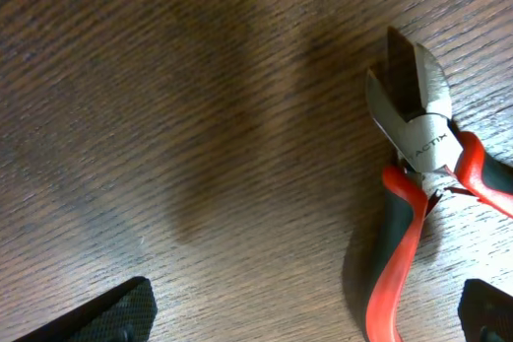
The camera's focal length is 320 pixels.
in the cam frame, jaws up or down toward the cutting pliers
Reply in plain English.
Up from the camera's view.
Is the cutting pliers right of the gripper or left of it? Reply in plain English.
That's right.
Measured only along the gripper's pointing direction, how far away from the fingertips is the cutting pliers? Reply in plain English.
Close to 1.1 cm.
